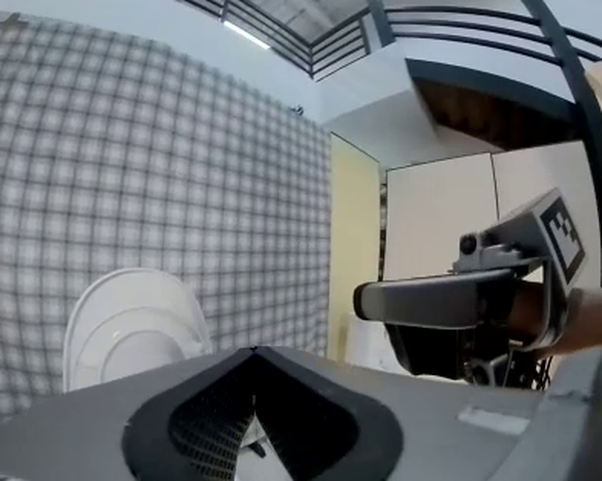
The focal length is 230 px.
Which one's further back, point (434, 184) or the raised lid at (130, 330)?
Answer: Point (434, 184) is the farther one.
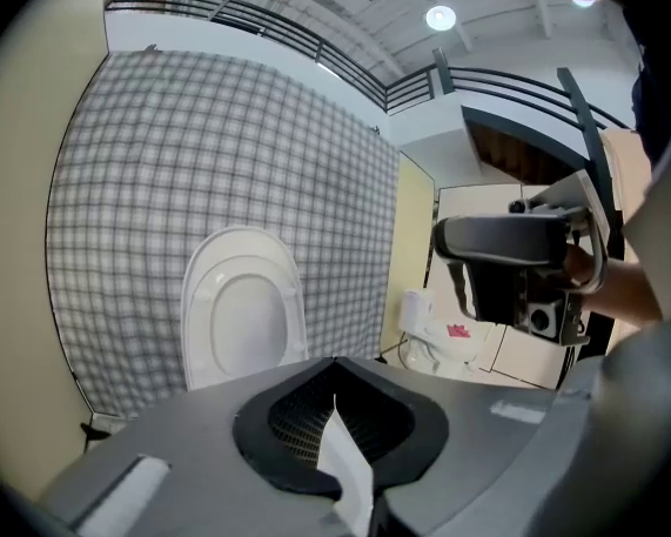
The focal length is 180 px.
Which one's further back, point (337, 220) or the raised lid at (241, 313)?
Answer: Point (337, 220) is the farther one.
